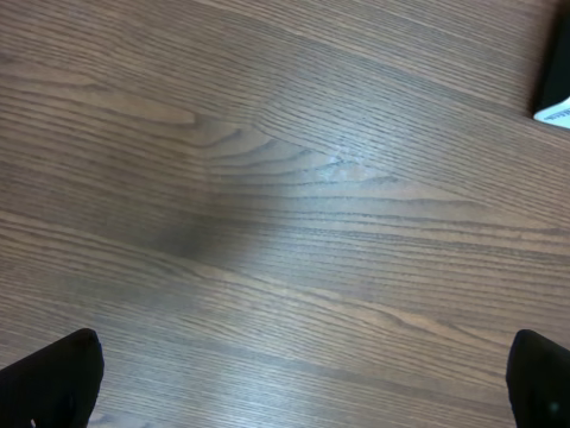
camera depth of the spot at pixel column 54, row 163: 32 cm
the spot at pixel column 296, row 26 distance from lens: 33 cm
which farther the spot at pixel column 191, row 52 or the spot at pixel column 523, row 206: The spot at pixel column 523, row 206
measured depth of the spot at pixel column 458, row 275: 37 cm
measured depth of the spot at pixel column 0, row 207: 32 cm
